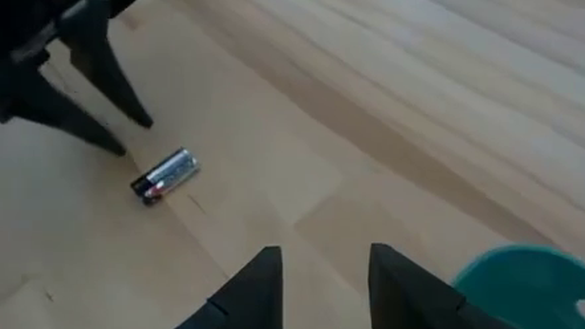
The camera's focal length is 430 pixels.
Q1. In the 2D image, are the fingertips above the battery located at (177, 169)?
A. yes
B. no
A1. B. no

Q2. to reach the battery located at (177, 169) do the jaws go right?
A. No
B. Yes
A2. A. No

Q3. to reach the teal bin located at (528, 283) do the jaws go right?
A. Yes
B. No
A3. A. Yes

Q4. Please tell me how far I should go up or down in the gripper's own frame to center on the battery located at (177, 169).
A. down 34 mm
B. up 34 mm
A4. A. down 34 mm

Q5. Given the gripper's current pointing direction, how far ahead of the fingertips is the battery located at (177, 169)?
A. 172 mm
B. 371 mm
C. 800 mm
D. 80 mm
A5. A. 172 mm

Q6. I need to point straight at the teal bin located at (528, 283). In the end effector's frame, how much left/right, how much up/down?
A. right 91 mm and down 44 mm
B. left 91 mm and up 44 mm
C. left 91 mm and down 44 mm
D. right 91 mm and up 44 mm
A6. A. right 91 mm and down 44 mm

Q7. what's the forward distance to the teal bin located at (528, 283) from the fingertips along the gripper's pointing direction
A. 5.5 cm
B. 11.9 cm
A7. A. 5.5 cm

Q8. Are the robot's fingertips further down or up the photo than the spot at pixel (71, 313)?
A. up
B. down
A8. A. up

